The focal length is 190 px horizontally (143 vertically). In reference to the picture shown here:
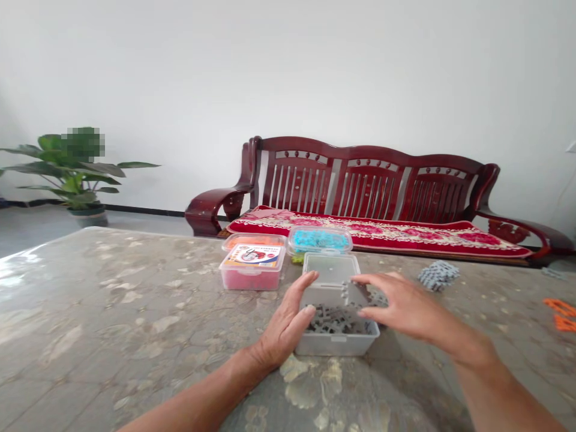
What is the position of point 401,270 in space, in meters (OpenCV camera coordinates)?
(0.331, 0.214, 0.506)

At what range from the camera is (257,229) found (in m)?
0.968

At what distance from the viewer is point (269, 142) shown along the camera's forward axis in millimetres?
1283

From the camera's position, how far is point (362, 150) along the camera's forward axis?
3.830 feet

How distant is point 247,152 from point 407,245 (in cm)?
119.4

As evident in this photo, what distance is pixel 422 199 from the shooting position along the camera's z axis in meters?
1.221

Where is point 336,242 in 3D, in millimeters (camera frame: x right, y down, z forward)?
(127, 91, 482)

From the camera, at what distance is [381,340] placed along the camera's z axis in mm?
316

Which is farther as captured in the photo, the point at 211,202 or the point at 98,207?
the point at 98,207

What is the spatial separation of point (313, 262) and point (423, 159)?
1.295 metres

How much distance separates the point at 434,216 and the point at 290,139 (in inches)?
49.62

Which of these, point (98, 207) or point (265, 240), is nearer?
point (265, 240)

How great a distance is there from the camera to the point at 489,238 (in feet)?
3.261

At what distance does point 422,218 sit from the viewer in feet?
4.121

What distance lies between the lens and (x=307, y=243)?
19.11 inches

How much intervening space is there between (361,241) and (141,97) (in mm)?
2305

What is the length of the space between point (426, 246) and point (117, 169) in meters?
1.863

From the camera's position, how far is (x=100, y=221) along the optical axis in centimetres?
172.2

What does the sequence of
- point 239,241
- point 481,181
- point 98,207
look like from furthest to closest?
point 98,207, point 481,181, point 239,241

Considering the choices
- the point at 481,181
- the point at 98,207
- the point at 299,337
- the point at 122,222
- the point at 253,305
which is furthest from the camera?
the point at 122,222

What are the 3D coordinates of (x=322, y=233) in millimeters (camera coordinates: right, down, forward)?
(96, 64, 510)

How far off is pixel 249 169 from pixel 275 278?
1098 mm

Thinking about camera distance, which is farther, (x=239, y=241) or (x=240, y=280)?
(x=239, y=241)
